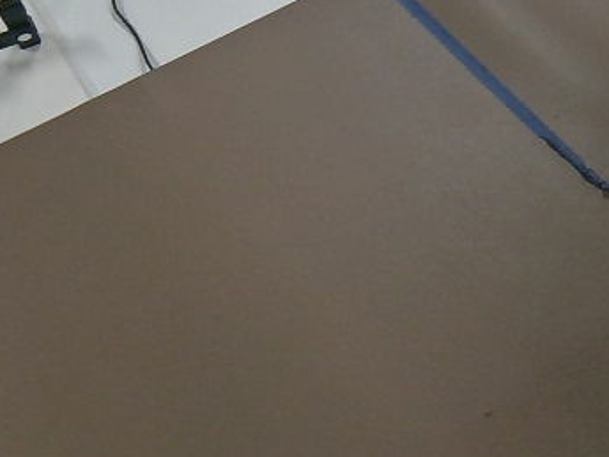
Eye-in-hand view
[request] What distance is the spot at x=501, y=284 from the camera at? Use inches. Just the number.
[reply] 18.4
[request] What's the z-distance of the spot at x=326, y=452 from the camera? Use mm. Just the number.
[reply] 427
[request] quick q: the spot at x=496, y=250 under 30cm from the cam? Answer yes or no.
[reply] No
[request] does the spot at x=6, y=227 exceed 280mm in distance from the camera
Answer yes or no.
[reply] Yes
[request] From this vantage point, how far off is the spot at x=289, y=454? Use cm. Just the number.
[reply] 42.8
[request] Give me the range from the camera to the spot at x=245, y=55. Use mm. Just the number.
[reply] 575
